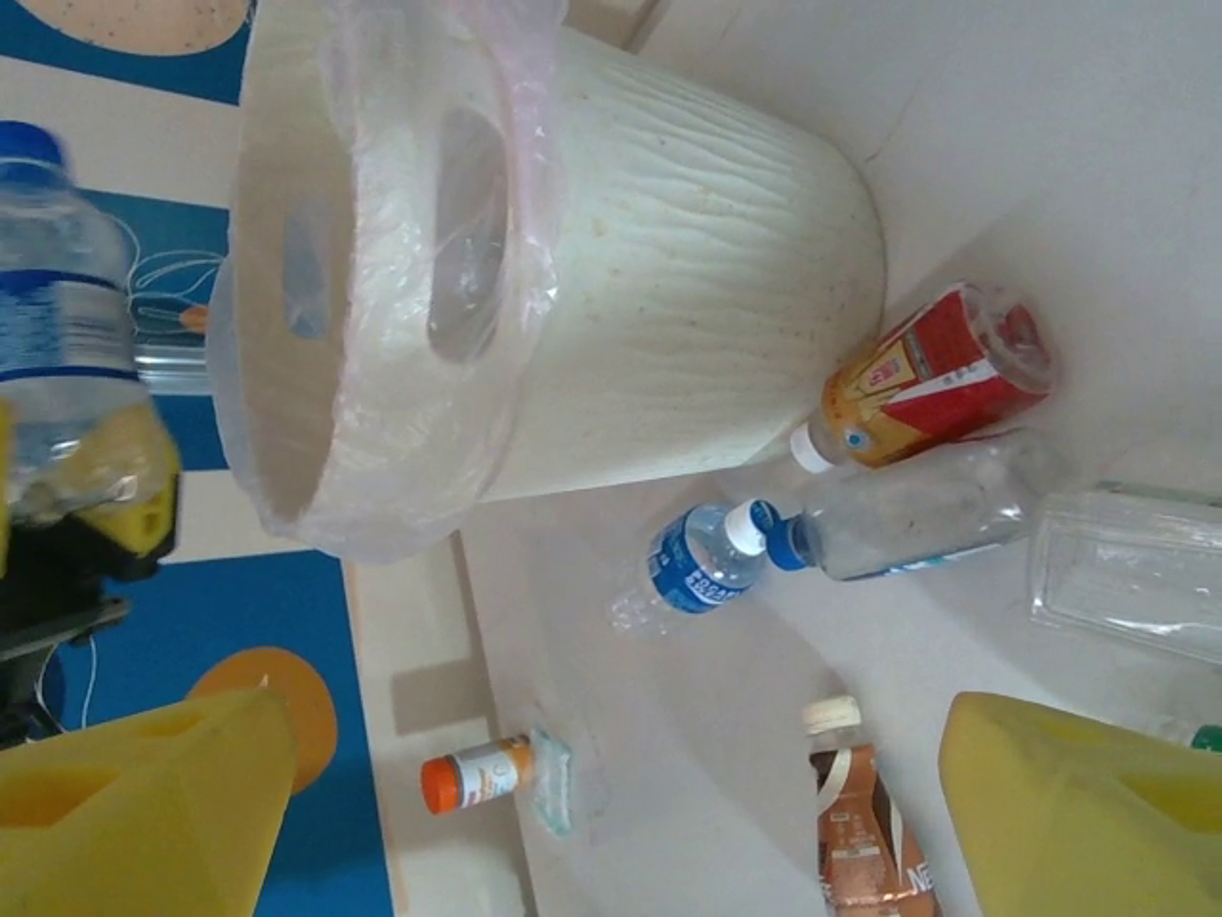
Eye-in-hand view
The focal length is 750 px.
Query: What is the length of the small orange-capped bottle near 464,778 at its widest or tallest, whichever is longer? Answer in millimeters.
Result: around 109 mm
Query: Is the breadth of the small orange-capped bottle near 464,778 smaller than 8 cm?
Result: yes
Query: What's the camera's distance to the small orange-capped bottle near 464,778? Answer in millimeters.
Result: around 729 mm
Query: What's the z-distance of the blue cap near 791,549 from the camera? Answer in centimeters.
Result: around 43 cm
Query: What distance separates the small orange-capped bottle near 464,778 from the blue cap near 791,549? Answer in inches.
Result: around 18 in
